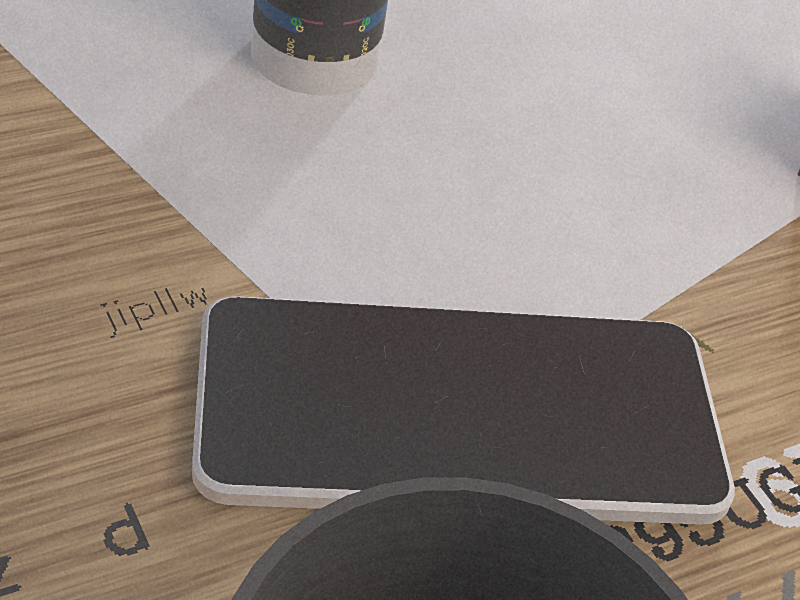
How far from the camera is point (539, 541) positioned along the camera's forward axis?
0.277 metres

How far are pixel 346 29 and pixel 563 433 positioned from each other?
174 mm

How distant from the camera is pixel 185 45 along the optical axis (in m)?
0.539

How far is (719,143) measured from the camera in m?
0.540

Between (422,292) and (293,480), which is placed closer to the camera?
(293,480)

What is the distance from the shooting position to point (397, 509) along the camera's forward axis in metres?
0.271

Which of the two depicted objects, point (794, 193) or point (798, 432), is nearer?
point (798, 432)

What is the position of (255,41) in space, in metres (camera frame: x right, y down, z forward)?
(-0.053, -0.094, 0.530)

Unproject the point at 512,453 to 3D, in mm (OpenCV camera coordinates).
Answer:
(32, 44, 413)

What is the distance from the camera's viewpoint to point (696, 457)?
42.1 centimetres

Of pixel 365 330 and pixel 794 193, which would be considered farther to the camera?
pixel 794 193

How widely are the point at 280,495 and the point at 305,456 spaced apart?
14 millimetres

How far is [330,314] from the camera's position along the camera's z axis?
1.449 feet

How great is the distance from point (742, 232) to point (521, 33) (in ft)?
0.418

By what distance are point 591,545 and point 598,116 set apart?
29.7 cm

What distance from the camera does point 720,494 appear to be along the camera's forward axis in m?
0.412

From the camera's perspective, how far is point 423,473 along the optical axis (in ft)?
1.324

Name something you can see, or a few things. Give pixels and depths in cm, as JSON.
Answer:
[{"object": "phone", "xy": [455, 407], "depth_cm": 42.2}]
